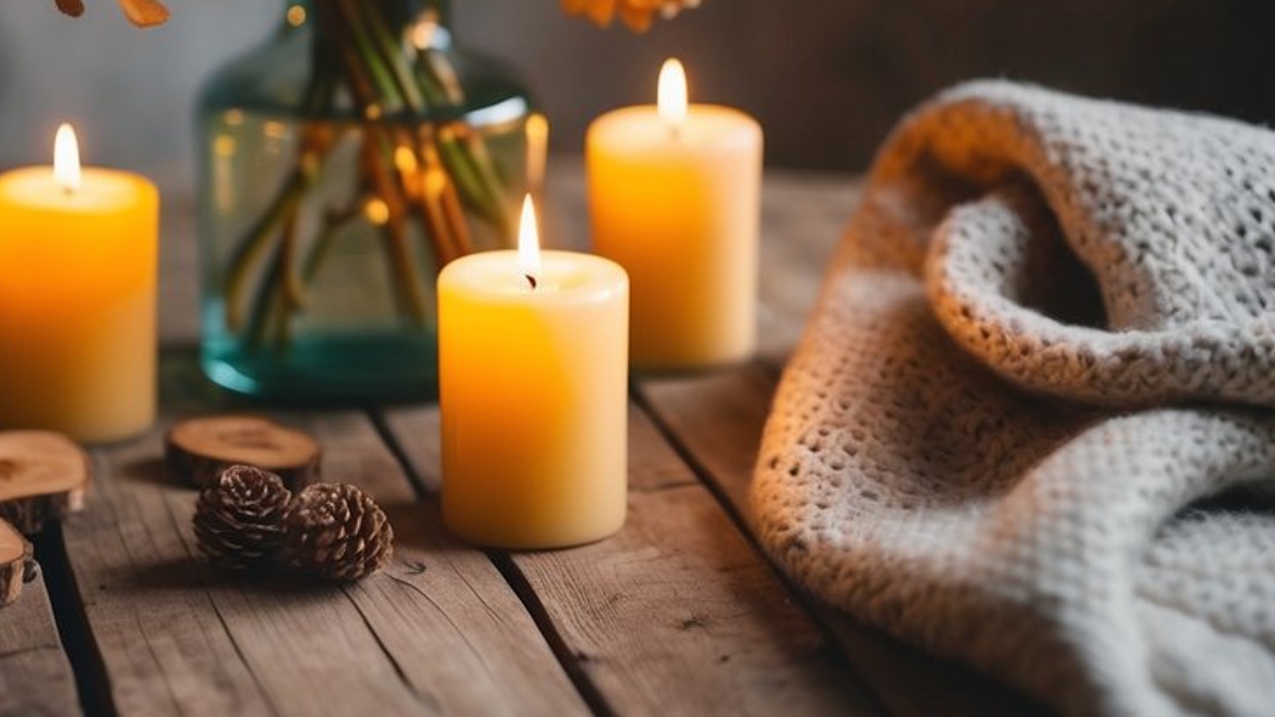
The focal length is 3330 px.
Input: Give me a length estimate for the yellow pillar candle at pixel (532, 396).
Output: 0.12 m
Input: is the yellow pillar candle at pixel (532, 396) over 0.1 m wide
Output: no
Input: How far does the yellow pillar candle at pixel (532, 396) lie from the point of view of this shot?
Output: 1.17 m
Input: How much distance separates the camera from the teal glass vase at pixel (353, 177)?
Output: 1.31 m
